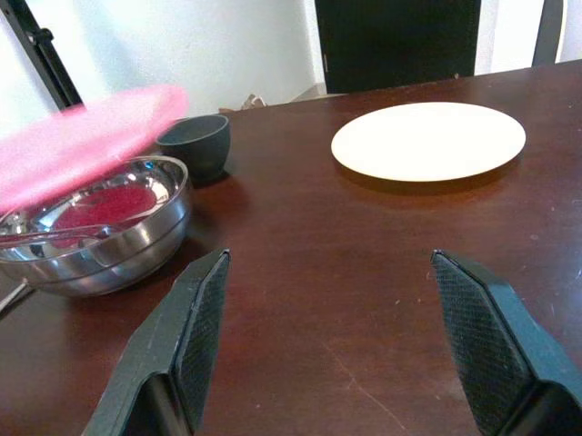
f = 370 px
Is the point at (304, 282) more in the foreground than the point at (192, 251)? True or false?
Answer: True.
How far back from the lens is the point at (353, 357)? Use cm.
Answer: ~22.3 cm.
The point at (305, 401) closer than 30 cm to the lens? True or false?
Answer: True.
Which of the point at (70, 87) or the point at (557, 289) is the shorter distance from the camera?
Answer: The point at (557, 289).
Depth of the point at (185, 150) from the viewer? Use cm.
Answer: ~42.3 cm.
